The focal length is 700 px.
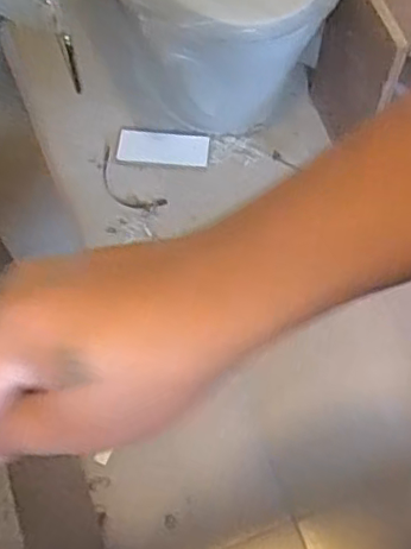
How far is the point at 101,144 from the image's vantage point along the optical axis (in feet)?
4.667

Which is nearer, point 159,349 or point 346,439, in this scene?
point 159,349

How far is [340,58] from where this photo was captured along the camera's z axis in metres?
1.271

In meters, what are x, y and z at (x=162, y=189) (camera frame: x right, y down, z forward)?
(-0.086, -0.168, 1.375)

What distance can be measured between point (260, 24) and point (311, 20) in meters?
0.077

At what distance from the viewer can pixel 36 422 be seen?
257 mm

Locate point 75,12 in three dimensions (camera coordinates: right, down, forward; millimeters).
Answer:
(-338, -679, 1762)

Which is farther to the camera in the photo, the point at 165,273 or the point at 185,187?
the point at 185,187

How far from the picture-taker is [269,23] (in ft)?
3.315

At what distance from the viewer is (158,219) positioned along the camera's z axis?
4.458 ft

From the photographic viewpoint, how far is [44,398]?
0.832 feet

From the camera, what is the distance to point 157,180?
1.384m

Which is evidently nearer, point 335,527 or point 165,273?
point 165,273

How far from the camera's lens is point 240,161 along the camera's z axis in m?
1.399

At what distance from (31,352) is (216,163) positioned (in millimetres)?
1182

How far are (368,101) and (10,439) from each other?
106.8cm

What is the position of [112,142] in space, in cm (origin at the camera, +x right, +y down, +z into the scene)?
(-19.3, -27.4, 143.0)

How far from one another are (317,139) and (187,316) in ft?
4.147

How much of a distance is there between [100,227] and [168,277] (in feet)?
3.724

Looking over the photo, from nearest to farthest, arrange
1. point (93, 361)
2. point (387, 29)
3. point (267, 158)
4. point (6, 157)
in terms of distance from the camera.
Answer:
point (93, 361), point (6, 157), point (387, 29), point (267, 158)

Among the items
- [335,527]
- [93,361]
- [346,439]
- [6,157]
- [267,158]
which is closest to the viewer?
[93,361]

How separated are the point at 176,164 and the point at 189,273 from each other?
45.79 inches

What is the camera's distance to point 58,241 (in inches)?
40.79
